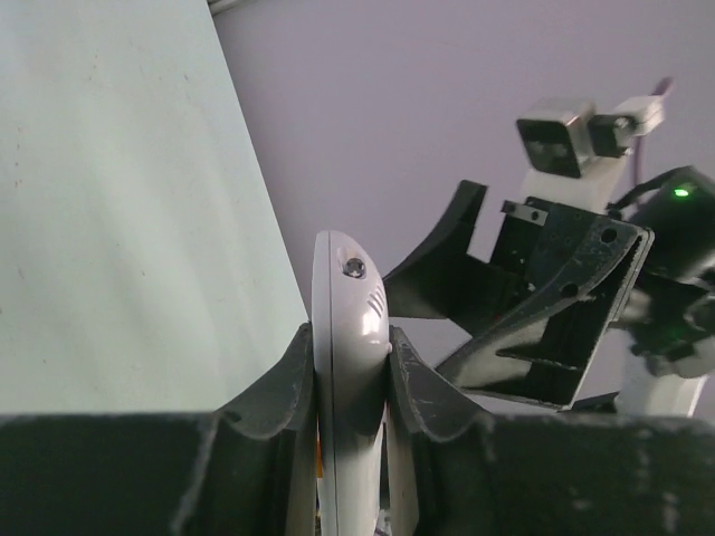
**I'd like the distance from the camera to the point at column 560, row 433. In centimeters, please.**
3.3 centimeters

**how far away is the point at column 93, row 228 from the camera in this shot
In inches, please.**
13.6 inches

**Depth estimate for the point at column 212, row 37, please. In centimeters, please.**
72.3 centimeters

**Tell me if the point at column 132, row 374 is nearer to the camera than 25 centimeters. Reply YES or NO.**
NO

